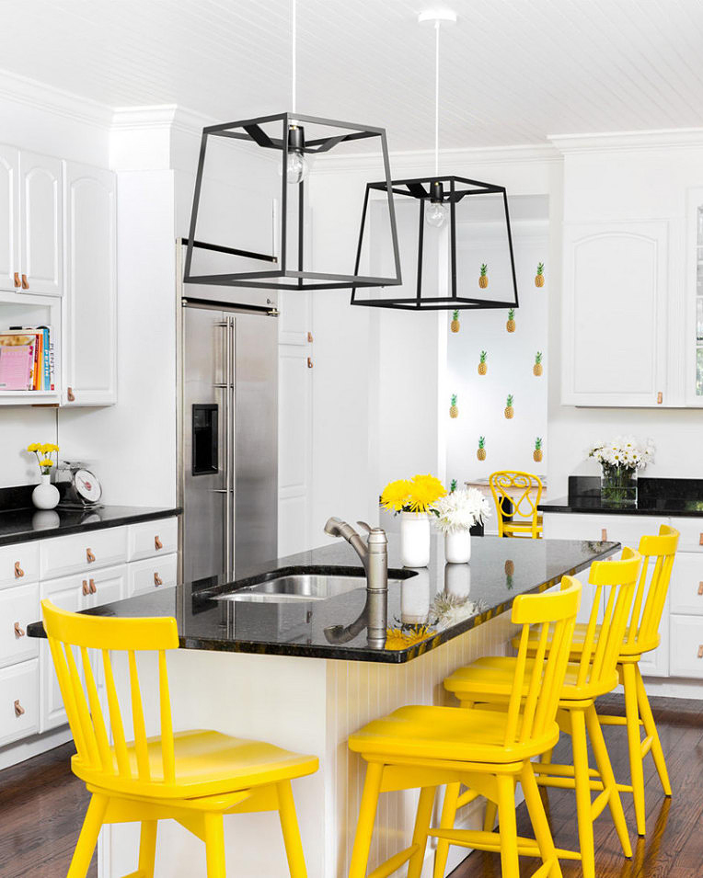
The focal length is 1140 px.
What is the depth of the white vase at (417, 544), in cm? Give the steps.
Endpoints: (415, 512), (415, 569)
Actual span: about 17.9 cm
Span in pixels = 569 - 512 = 57 px
Depth = focal length * actual span / span in pixels = 1140 * 17.9 / 57 = 358.0 cm
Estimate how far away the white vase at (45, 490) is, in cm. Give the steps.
Endpoints: (45, 475), (45, 510)
Actual span: about 15.8 cm
Span in pixels = 510 - 475 = 35 px
Depth = focal length * actual span / span in pixels = 1140 * 15.8 / 35 = 514.6 cm
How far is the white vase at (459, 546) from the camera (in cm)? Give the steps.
Endpoints: (458, 530), (458, 564)
Actual span: about 10.9 cm
Span in pixels = 564 - 530 = 34 px
Depth = focal length * actual span / span in pixels = 1140 * 10.9 / 34 = 365.5 cm
